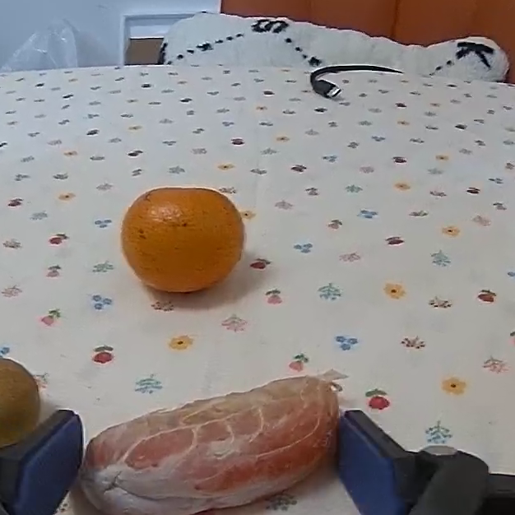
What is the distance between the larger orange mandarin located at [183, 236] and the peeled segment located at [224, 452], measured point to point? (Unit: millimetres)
Around 85 millimetres

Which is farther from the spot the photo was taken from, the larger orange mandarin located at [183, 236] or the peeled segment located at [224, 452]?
The larger orange mandarin

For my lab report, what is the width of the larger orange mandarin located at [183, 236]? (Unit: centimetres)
Around 4.2 centimetres

